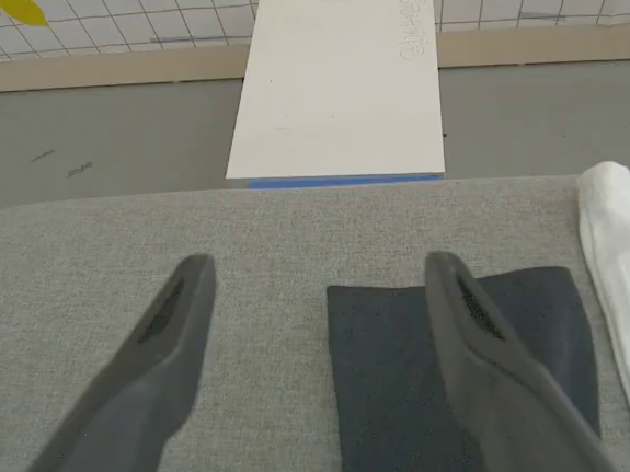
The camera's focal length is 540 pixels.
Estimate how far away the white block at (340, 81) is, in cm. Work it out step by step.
True size ≈ 22.1 cm
Edges: (244, 85), (436, 79)
Apparent size = √((436 - 244)² + (85 - 79)²) = 192 px
Distance = focal length · true size / apparent size = 540 · 22.1 / 192 = 62.2 cm
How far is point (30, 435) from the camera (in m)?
0.226
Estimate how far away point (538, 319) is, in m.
0.207
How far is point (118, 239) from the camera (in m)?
0.283
